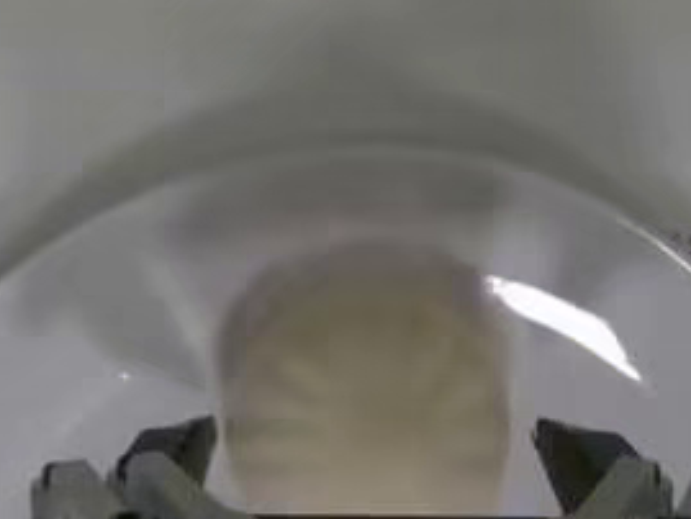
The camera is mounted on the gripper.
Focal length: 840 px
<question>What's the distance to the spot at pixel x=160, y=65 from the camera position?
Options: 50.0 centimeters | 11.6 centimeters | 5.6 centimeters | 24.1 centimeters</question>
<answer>24.1 centimeters</answer>
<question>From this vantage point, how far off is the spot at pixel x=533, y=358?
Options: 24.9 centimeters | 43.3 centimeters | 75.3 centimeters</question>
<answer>24.9 centimeters</answer>
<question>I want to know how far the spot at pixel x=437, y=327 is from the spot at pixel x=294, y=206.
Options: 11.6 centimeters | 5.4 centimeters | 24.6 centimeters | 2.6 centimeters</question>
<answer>5.4 centimeters</answer>
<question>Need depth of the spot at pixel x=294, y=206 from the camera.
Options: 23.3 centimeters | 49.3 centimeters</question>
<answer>23.3 centimeters</answer>
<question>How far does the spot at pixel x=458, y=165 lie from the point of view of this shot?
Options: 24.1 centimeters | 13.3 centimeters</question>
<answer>24.1 centimeters</answer>
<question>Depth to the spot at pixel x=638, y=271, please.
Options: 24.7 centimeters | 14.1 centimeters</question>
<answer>24.7 centimeters</answer>
